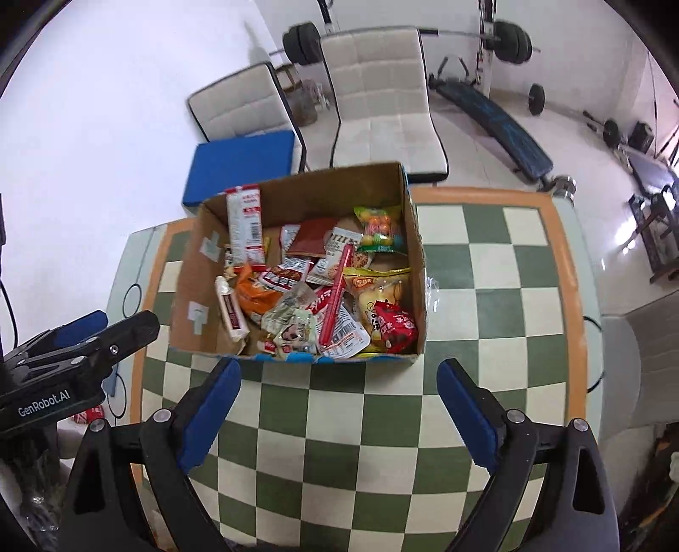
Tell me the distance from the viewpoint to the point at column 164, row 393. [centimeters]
42
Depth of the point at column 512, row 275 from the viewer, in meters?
0.36
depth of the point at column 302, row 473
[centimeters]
32
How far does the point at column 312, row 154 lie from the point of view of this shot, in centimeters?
147
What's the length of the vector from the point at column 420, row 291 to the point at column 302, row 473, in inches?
12
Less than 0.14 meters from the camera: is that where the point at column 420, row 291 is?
No.
